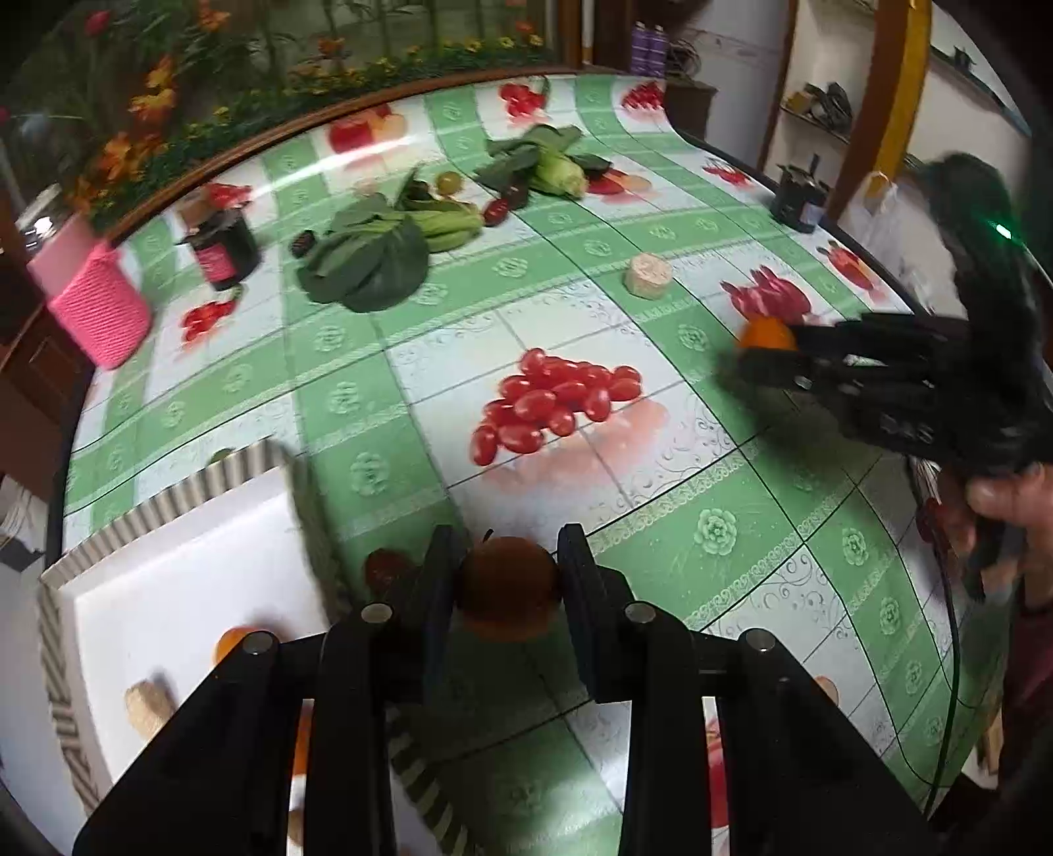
gripper opening for the brown round fruit @ x=510, y=581 ... 2.6 centimeters
the brown round fruit @ x=510, y=581 z distance from camera ... 10.0 centimeters
